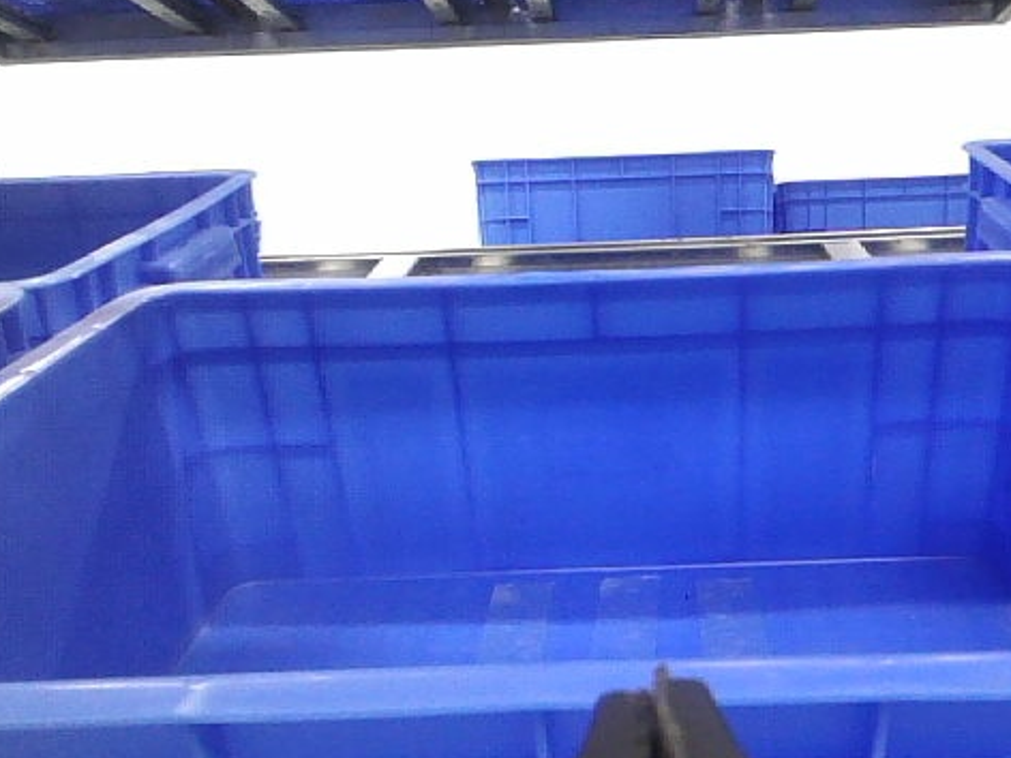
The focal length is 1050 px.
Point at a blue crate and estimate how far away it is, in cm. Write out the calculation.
Pixel: (705, 191)
Edge pixels: (478, 203), (771, 192)
Size in the image = √((771 − 478)² + (203 − 192)²) = 293 px
Physical size ≈ 42.5 cm
Distance = focal length × physical size ÷ size in the image = 1050 × 42.5 ÷ 293 = 152.3 cm
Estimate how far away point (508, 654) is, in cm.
49.8
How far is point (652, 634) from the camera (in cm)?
50.6
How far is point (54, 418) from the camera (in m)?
0.41
